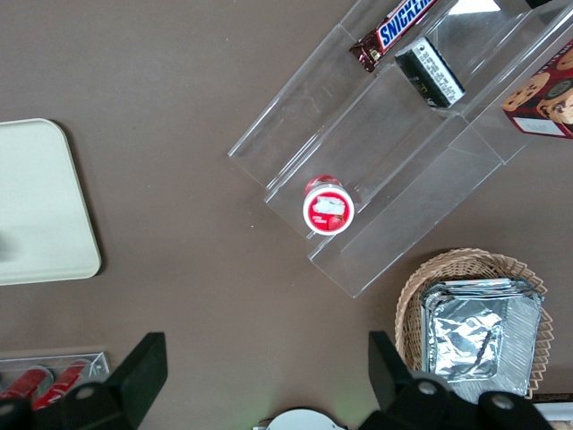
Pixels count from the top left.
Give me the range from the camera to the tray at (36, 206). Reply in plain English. Along the camera's viewing axis, the tray at (36, 206) is 0.564 metres out.
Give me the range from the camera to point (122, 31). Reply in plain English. Along the camera's viewing axis, point (122, 31) is 0.484 metres out.
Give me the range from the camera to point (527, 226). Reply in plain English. Along the camera's viewing axis, point (527, 226) is 0.544 metres out.
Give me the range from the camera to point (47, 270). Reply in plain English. Along the camera's viewing axis, point (47, 270) is 0.597 metres out.
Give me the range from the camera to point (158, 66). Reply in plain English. Along the camera's viewing axis, point (158, 66) is 0.496 metres out.
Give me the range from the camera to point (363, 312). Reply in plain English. Along the camera's viewing axis, point (363, 312) is 0.600 metres out.
